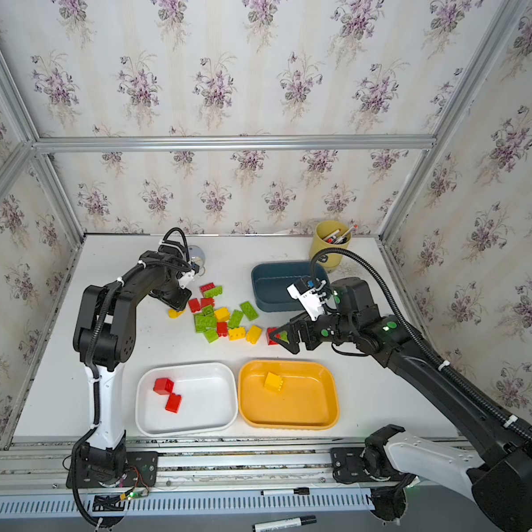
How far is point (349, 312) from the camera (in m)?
0.616
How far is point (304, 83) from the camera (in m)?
0.906
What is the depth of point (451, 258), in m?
0.966
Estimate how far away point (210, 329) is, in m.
0.972
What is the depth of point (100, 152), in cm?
105.6
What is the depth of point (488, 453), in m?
0.421
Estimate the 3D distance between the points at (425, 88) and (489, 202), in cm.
35.6
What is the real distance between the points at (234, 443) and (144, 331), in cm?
40.2
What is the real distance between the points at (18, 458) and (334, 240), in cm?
106.2
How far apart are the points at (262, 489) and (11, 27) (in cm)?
126.2
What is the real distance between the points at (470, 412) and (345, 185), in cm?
87.0
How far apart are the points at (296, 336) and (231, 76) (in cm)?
72.6
